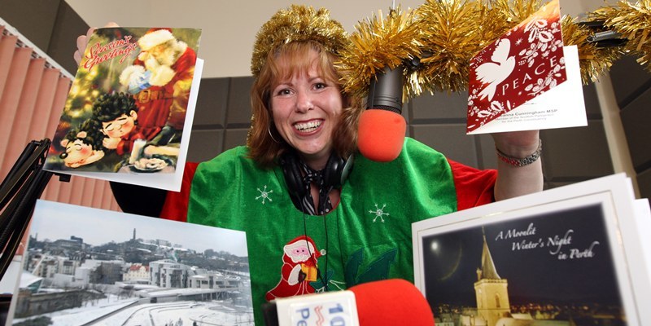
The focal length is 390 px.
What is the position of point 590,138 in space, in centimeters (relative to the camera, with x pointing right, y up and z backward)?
(126, 12, -185)

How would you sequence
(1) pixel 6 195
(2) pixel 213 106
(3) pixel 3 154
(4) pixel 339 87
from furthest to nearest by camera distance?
(2) pixel 213 106 > (3) pixel 3 154 > (4) pixel 339 87 > (1) pixel 6 195

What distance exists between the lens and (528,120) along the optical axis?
434 mm

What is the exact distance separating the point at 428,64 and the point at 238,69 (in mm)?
1959

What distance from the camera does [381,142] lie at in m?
0.47

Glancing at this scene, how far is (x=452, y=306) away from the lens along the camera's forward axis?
0.45 m

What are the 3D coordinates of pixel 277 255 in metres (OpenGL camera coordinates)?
(-0.09, -0.18, -0.74)

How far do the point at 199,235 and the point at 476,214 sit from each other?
1.13 ft

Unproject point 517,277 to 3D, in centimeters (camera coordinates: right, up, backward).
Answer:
(19, -12, -39)

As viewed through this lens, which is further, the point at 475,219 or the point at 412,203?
the point at 412,203

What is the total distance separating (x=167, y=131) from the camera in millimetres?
491

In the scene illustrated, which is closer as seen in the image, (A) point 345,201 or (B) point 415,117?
(A) point 345,201

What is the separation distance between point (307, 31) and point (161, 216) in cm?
51

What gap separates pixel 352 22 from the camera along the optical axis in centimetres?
229

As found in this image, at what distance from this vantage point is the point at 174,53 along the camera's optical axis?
53cm

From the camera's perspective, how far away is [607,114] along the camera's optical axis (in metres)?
1.86

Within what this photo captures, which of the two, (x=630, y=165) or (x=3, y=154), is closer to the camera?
(x=3, y=154)

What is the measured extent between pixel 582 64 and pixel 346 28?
1.92 m

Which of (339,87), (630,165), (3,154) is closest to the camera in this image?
(339,87)

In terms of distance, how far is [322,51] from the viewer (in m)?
0.88

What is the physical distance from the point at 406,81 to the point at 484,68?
0.34ft

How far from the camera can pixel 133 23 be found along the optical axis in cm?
238

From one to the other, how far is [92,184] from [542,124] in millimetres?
2007
